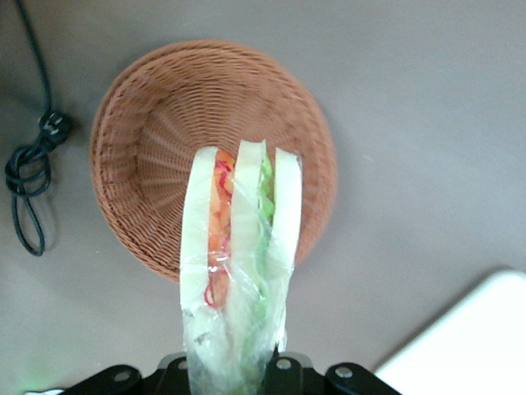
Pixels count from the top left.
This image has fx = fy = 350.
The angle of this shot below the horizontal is 73°.
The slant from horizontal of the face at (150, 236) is 57°.
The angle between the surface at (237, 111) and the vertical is 88°.
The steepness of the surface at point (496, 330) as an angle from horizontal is 1°.
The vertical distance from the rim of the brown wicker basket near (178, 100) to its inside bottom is 43 mm.
